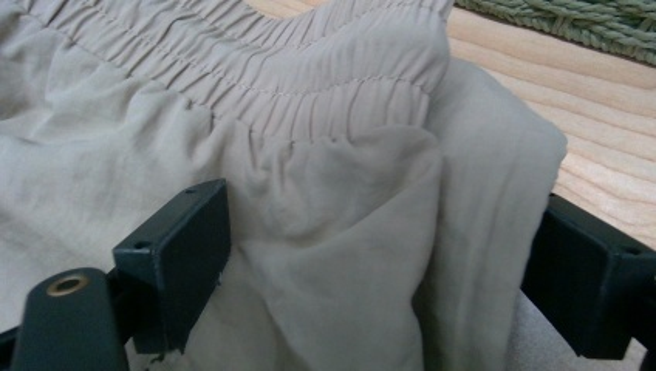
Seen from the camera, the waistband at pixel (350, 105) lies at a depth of 0.090 meters.
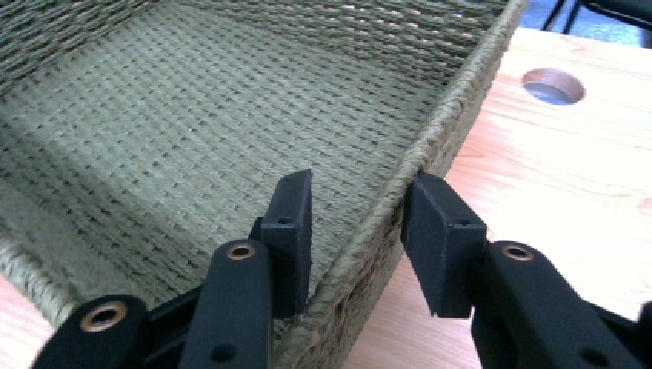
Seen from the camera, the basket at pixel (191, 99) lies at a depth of 0.288 meters.
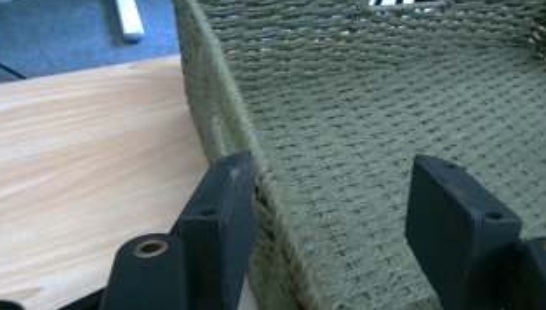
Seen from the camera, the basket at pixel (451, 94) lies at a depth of 0.348 meters.
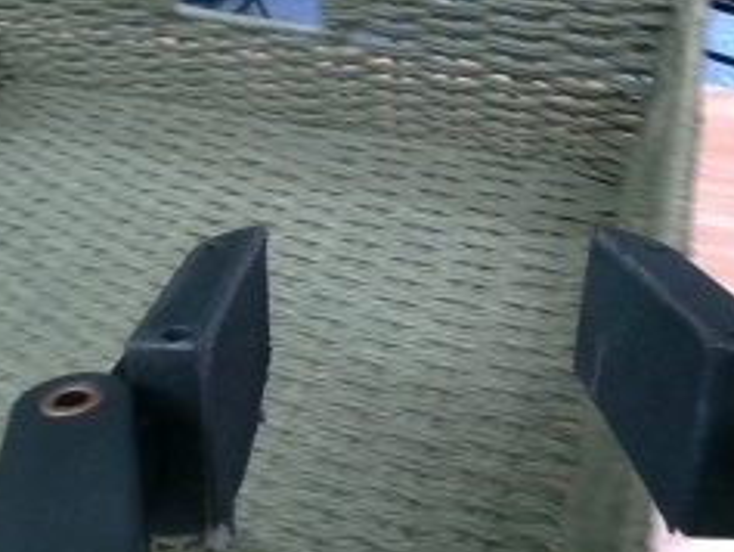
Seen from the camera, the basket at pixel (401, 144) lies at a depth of 0.346 meters.
